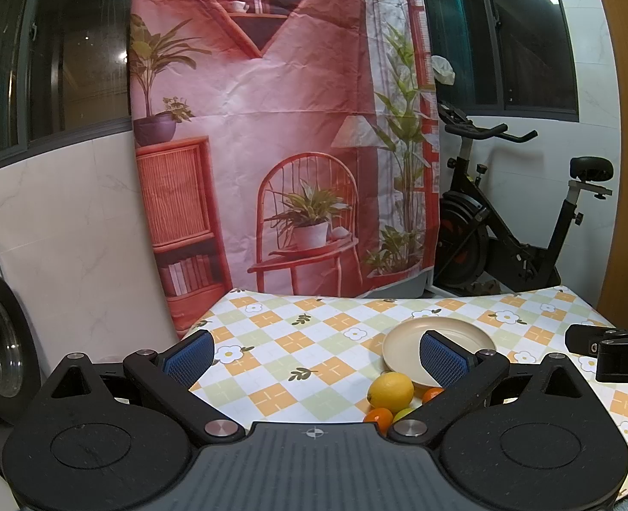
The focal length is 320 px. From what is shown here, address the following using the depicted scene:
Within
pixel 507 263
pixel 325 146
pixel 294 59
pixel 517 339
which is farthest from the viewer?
pixel 507 263

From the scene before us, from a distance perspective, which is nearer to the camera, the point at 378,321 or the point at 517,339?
the point at 517,339

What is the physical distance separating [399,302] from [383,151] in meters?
0.740

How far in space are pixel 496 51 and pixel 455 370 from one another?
6.521ft

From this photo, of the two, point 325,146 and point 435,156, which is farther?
point 435,156

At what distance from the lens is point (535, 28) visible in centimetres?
106.6

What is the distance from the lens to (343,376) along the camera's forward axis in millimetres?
484

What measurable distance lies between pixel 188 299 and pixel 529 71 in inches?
75.94

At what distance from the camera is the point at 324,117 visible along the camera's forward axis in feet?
3.415

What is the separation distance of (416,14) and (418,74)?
325mm

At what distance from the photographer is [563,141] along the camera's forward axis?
112.0 cm

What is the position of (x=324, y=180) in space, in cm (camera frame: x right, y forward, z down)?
(3.8, 111.0, -26.4)

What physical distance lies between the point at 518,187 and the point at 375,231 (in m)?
0.862

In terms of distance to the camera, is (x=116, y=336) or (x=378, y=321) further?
(x=116, y=336)

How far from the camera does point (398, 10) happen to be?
1.076m

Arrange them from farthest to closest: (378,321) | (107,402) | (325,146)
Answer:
(325,146), (378,321), (107,402)

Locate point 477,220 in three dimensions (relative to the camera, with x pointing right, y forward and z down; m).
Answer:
(0.768, 1.367, -0.167)

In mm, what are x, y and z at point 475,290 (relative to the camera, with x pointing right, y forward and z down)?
(875, 1587, 189)

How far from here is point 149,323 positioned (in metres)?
1.167

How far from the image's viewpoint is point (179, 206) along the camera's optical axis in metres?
0.861

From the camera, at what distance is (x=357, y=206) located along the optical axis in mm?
1222

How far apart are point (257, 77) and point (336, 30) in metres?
0.376

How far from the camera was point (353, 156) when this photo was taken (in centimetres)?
115.0
